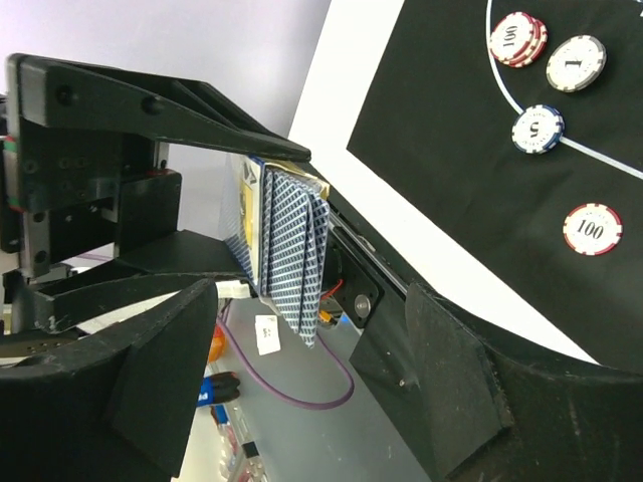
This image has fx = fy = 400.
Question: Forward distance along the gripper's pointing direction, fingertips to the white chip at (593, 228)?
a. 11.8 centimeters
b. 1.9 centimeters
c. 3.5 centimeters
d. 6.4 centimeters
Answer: a

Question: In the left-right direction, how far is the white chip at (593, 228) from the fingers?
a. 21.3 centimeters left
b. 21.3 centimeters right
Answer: b

